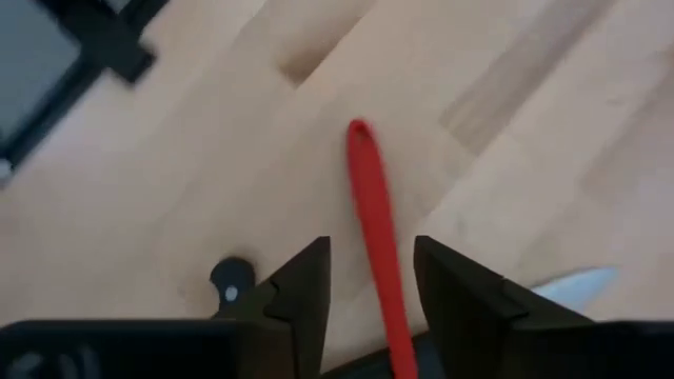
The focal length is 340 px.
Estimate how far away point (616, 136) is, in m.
0.165
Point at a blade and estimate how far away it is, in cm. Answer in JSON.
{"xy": [572, 290], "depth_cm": 15.9}
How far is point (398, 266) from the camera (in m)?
0.155
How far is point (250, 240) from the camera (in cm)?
17.3
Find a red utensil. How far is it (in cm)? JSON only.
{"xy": [369, 190], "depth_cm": 15.9}
